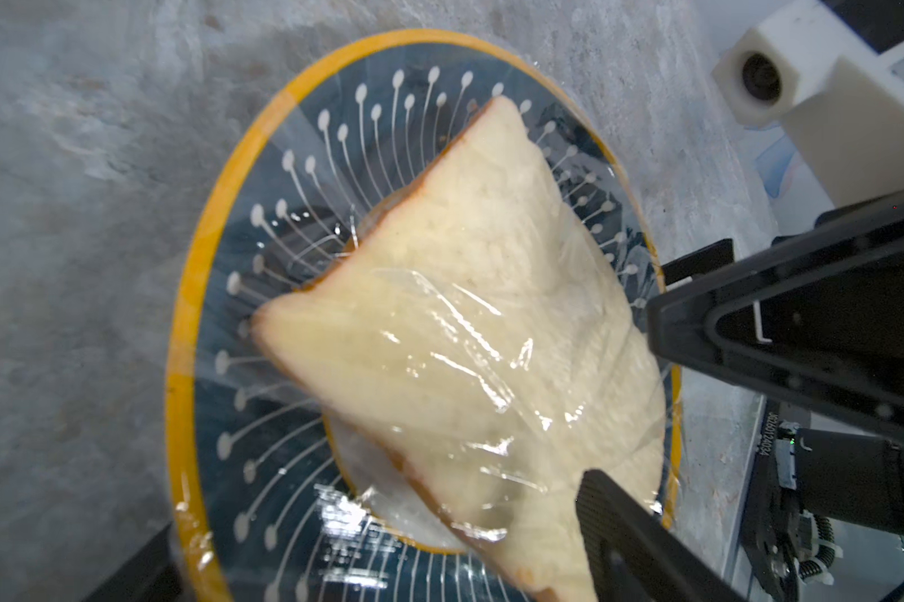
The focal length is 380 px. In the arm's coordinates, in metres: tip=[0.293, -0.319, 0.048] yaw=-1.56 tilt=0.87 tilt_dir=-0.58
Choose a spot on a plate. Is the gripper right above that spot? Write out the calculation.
Plate: at (282, 535)
Spot straight below the gripper: (416, 483)
Offset right in the picture ≈ -0.029 m
Offset up in the picture ≈ -0.008 m
Picture right, in the arm's axes = (cos(yaw), sin(yaw)) = (cos(-1.56), sin(-1.56)) = (0.011, -1.000)
Picture up, in the arm's axes = (-sin(yaw), cos(yaw)) = (1.000, 0.011)
Move = offset right × picture right + offset up × picture up = -0.029 × (0.011, -1.000) + (-0.008) × (1.000, 0.011) = (-0.008, 0.029) m
Target = tip + move = (0.293, -0.319) + (-0.008, 0.029) = (0.285, -0.290) m
Distance to move = √((-0.008)² + 0.029²) = 0.030 m
Lined up (within 0.02 m)? 0.030 ≥ 0.02, so no
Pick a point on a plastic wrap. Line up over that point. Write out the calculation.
Plastic wrap: at (376, 396)
Spot straight below the gripper: (416, 483)
Offset right in the picture ≈ -0.015 m
Offset up in the picture ≈ 0.021 m
Picture right, in the arm's axes = (cos(yaw), sin(yaw)) = (cos(-1.56), sin(-1.56)) = (0.011, -1.000)
Picture up, in the arm's axes = (-sin(yaw), cos(yaw)) = (1.000, 0.011)
Move = offset right × picture right + offset up × picture up = -0.015 × (0.011, -1.000) + 0.021 × (1.000, 0.011) = (0.021, 0.015) m
Target = tip + move = (0.293, -0.319) + (0.021, 0.015) = (0.314, -0.304) m
Distance to move = √(0.021² + 0.015²) = 0.026 m
Lined up before moving (within 0.02 m)? 0.026 ≥ 0.02, so no
